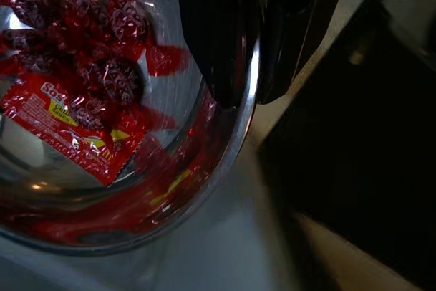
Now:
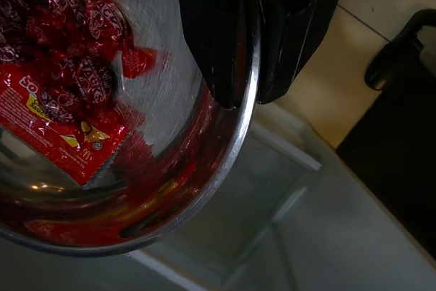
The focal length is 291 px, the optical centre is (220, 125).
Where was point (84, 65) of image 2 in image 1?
moved
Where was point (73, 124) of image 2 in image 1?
moved
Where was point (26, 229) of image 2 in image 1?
moved
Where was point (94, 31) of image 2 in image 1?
moved
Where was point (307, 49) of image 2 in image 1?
on the gripper
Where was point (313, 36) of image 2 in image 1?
on the gripper
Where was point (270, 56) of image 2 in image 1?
on the gripper
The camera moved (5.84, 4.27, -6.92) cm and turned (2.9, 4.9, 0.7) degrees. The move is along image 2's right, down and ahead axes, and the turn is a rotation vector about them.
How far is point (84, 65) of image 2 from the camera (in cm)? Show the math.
Match in image 1: it moved, so can't triangulate
Depth by eye ≈ 16.4 cm
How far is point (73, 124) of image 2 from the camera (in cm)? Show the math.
Match in image 1: it moved, so can't triangulate
Depth by eye ≈ 16.6 cm
